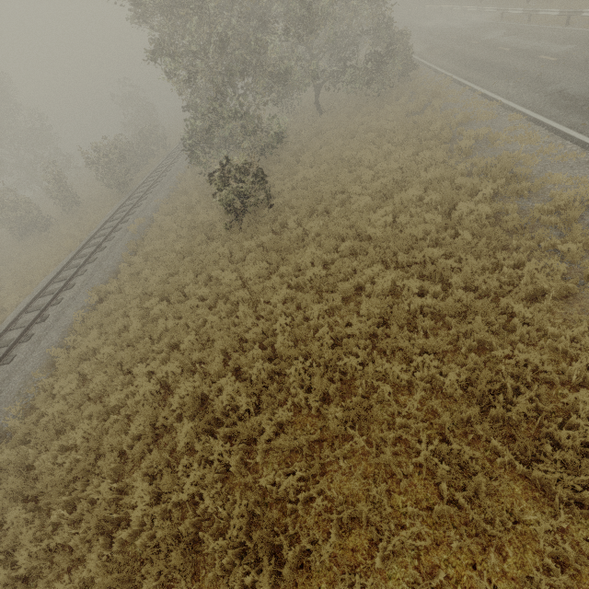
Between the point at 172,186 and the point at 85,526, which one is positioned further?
the point at 172,186

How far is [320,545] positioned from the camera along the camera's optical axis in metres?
4.97

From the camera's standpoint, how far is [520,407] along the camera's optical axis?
17.1 feet

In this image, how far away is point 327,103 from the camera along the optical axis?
2333 cm

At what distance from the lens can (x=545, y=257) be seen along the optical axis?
24.2 feet

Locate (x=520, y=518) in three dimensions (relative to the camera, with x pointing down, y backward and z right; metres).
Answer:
(3.38, -4.45, 3.41)

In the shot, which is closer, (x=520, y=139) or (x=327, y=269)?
(x=327, y=269)

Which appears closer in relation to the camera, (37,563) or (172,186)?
(37,563)

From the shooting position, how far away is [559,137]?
1073cm

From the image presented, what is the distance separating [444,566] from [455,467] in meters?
1.33

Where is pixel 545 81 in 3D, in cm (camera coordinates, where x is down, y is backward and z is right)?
(-1011, -1397, 1190)

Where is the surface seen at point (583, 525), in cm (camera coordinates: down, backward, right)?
(329, -419, 412)

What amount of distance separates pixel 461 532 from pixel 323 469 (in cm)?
236

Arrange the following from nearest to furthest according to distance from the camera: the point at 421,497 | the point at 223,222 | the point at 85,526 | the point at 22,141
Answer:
the point at 421,497, the point at 85,526, the point at 223,222, the point at 22,141

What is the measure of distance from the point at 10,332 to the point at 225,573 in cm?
1392

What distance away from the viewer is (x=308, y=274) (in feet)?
30.1

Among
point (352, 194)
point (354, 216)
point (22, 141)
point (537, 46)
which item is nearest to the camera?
point (354, 216)

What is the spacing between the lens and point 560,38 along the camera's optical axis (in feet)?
57.7

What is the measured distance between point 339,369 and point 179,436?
3.91 m

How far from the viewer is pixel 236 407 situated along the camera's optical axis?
7227 millimetres

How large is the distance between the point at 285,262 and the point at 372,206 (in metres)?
4.28

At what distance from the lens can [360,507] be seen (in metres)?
4.69
